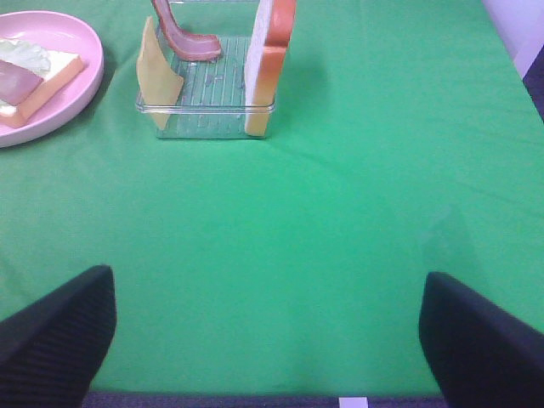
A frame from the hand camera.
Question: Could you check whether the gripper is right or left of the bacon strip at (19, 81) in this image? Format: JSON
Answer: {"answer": "right"}

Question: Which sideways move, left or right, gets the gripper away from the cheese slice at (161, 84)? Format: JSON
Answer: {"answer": "right"}

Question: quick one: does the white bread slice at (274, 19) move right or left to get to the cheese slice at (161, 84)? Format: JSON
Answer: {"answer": "left"}

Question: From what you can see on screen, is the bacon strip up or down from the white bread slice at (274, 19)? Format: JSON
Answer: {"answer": "down"}

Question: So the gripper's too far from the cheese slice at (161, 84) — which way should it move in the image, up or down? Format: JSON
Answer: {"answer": "up"}

